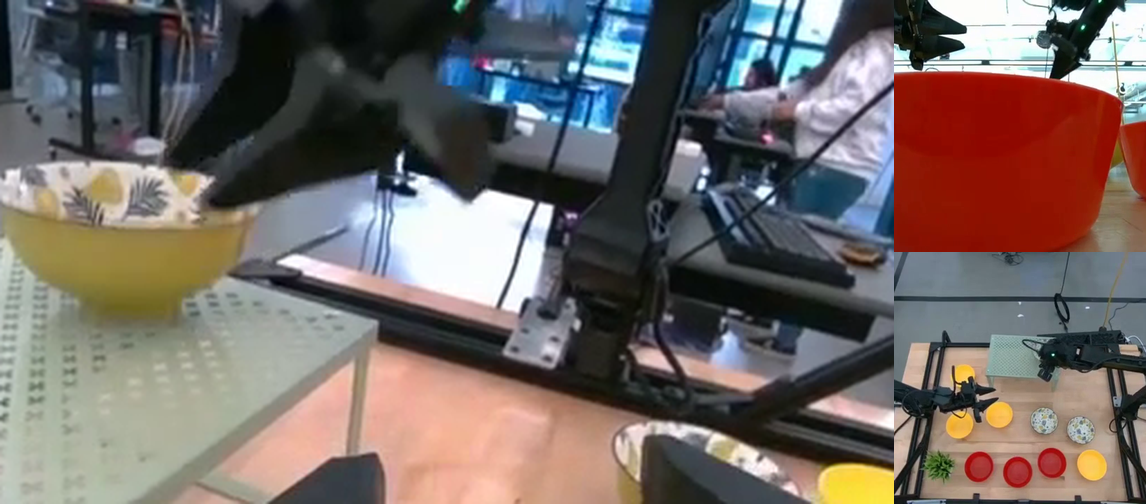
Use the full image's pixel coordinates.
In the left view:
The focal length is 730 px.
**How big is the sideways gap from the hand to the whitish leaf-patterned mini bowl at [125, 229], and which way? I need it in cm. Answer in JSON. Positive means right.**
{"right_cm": -13.9}

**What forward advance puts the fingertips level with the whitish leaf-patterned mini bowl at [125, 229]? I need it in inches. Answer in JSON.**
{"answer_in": 7.7}

